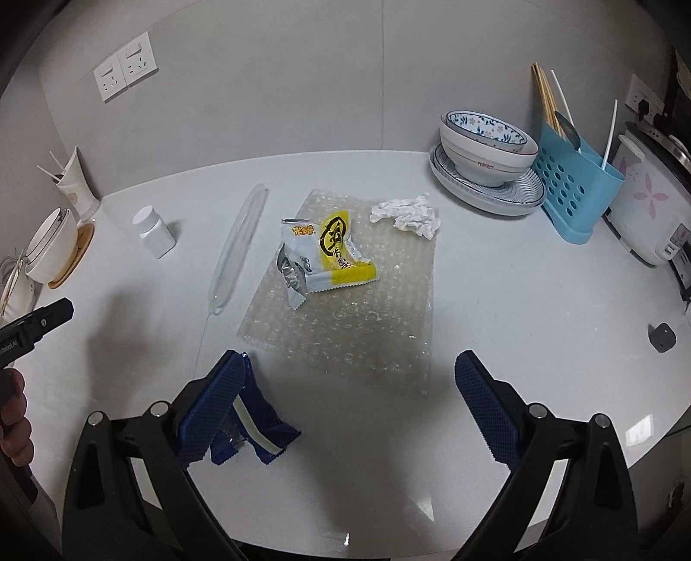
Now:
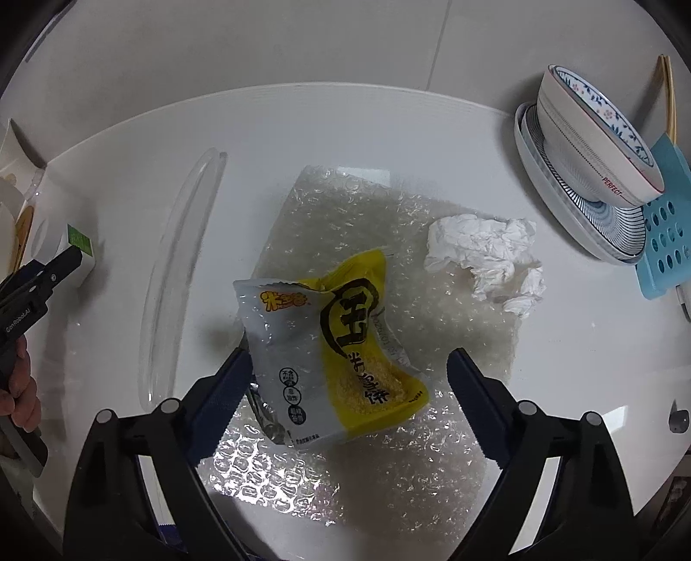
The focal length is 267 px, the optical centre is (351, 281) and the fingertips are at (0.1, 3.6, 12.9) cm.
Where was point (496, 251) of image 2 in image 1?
[408, 209]
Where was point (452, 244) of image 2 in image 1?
[384, 208]
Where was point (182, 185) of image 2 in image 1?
[242, 203]
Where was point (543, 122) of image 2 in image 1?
[444, 151]
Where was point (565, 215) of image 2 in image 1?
[471, 198]
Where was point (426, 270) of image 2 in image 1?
[372, 221]
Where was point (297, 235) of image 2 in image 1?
[309, 216]
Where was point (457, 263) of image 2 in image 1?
[386, 215]
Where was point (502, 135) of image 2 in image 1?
[427, 167]
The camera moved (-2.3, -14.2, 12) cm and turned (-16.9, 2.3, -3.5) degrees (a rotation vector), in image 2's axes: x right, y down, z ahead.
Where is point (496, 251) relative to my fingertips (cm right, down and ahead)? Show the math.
Match in image 1: (408, 209)
Lens distortion: large, but it mostly cancels out here
With the camera's turn undone = (408, 209) rotated by (16.9, -2.3, 3.5) degrees = (411, 119)
Disparity in y = 119 − 251 = -132 px
Pixels from centre = 119 − 281 = -162 px
Depth = (focal length × move down − pixels from centre × move ahead) ÷ disparity = (267 × (-14.2) − (-162) × 12) ÷ (-132) = (-3791.4 − (-1944)) ÷ (-132) = -1847.4 ÷ (-132) = 14.0 cm
Right of the camera ≈ 8.5 cm
Down from the camera ≈ -1.8 cm
From the fingertips = (right, down, depth) − fingertips = (8.5, -1.8, 14.0) − (0.1, 3.6, 12.9) = (8.4, -5.4, 1.1) cm
Between the fingers? no
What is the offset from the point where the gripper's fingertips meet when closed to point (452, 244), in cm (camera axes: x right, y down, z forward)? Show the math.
Match in image 1: (384, 208)
Lens distortion: small
With the camera's turn undone = (384, 208) rotated by (16.9, -2.3, 3.5) degrees = (384, 116)
Disparity in y = 116 − 244 = -128 px
Pixels from centre = 116 − 281 = -165 px
Depth = (focal length × move down − pixels from centre × move ahead) ÷ disparity = (267 × (-14.2) − (-165) × 12) ÷ (-128) = (-3791.4 − (-1980)) ÷ (-128) = -1811.4 ÷ (-128) = 14.2 cm
Right of the camera ≈ 5.7 cm
Down from the camera ≈ -2.1 cm
From the fingertips = (right, down, depth) − fingertips = (5.7, -2.1, 14.2) − (0.1, 3.6, 12.9) = (5.6, -5.7, 1.3) cm
Between the fingers? no
